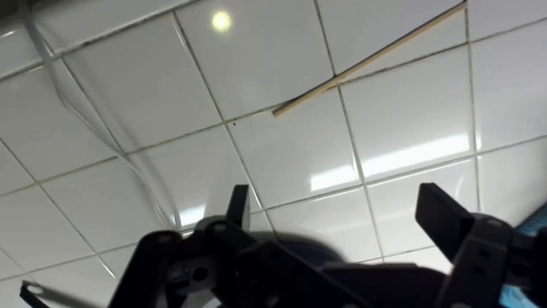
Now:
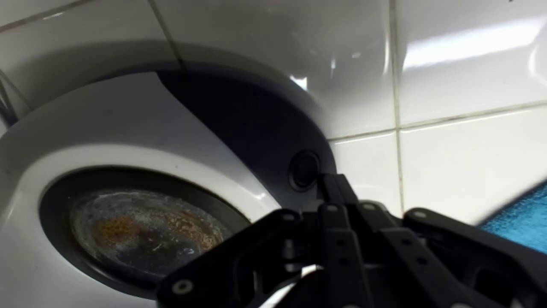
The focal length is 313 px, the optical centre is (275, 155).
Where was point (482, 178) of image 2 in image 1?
hidden
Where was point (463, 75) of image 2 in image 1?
[409, 234]
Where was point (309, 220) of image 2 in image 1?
on the gripper
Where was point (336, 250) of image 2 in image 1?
on the gripper
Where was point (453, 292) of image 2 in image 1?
on the gripper
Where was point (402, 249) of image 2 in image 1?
on the gripper
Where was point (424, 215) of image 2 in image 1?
on the gripper
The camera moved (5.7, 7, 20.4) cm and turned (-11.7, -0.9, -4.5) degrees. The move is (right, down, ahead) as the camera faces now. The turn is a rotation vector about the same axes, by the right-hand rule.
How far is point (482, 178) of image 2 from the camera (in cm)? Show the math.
In image 1: hidden, so can't triangulate
Depth by eye ~ 20.5 cm
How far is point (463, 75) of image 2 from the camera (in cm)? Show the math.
In image 1: (409, 234)
Lens distortion: small
Corrected for the turn = (409, 234) rotated by (11.7, 0.9, 4.5) degrees = (406, 179)
Parallax in y = 179 - 75 = 104 px
Pixels from centre = 179 - 155 = 24 px
Depth = (focal length * move down - pixels from centre * move ahead) / parallax = (313 * 7 - 24 * 20.4) / 104 = (2191 - 489.6) / 104 = 1701.4 / 104 = 16.4 cm
